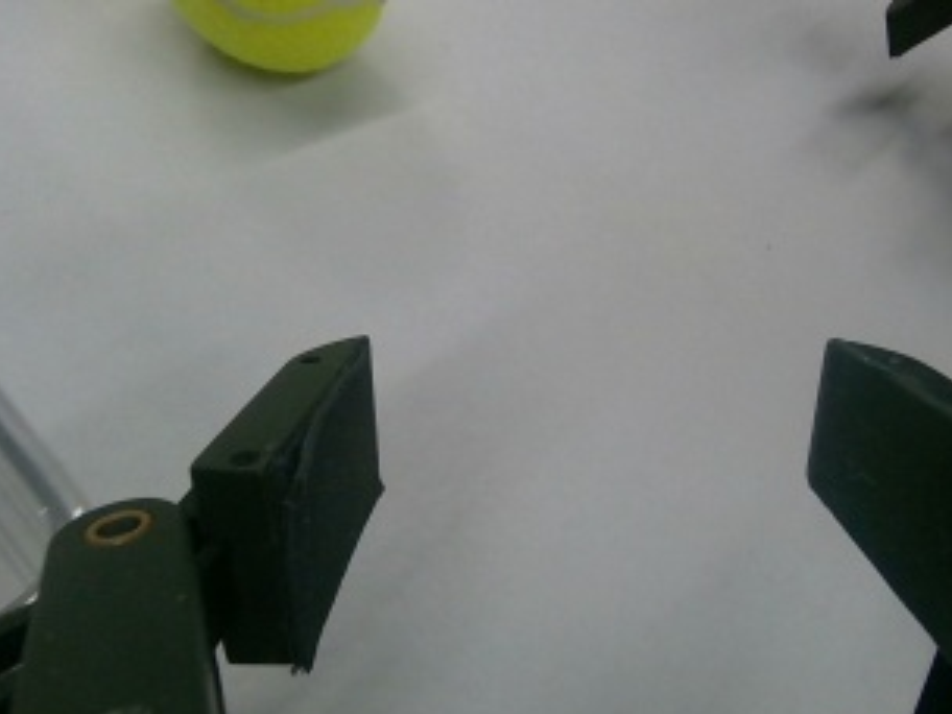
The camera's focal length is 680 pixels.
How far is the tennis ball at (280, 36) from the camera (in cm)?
18.4
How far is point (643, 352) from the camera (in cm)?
21.1
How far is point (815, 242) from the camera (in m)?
0.270
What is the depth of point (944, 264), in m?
0.296
